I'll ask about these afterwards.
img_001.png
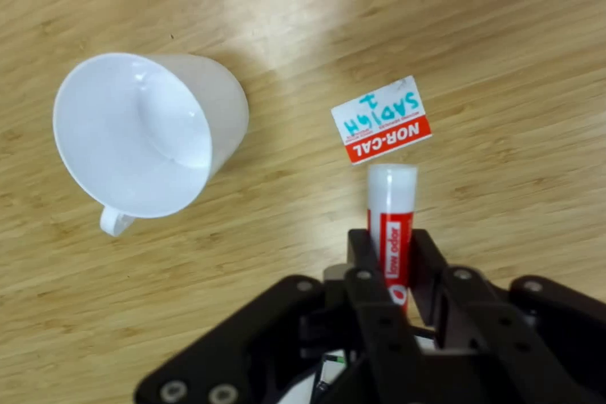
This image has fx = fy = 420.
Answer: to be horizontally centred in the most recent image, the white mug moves right.
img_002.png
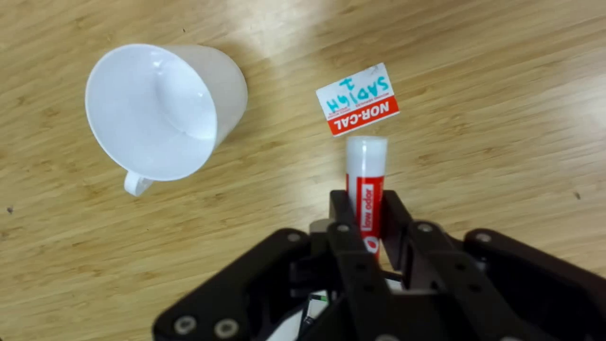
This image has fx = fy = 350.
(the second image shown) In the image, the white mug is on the left.
